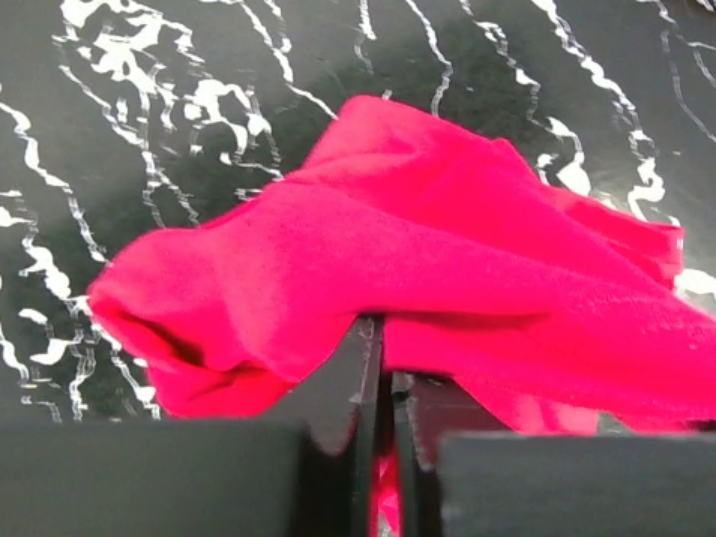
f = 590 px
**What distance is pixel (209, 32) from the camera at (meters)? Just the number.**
0.313

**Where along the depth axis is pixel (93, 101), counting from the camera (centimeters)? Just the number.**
30.9

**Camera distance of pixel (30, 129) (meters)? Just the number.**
0.307

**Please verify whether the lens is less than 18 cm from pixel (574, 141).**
no

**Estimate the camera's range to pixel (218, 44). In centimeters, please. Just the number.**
31.2

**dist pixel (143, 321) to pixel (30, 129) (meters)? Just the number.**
0.149

